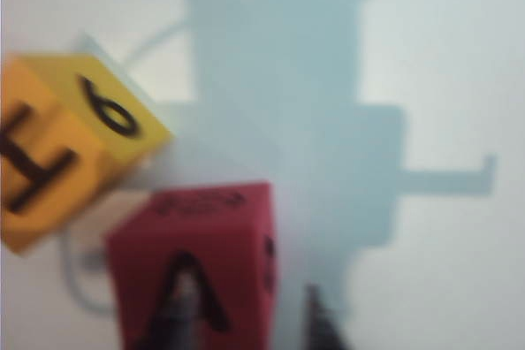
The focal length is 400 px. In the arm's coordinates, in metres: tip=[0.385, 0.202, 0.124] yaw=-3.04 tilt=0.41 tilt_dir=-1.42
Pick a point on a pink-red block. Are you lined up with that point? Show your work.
Pink-red block: pixel (195, 254)
Going straight down, the gripper lands at: (265, 233)
Error right in the image ≈ -0.022 m
Error up in the image ≈ -0.005 m
Image right, in the arm's axes = (cos(yaw), sin(yaw)) = (cos(-3.04), sin(-3.04)) = (-0.995, -0.101)
Image up, in the arm's axes = (-sin(yaw), cos(yaw)) = (0.101, -0.995)
Move = error right × image right + error up × image up = -0.022 × (-0.995, -0.101) + (-0.005) × (0.101, -0.995) = (0.021, 0.007) m
New position = tip + move = (0.385, 0.202) + (0.021, 0.007) = (0.406, 0.209) m
Distance to move = √(0.021² + 0.007²) = 0.022 m
Lined up (within 0.02 m)? 0.022 ≥ 0.02, so no
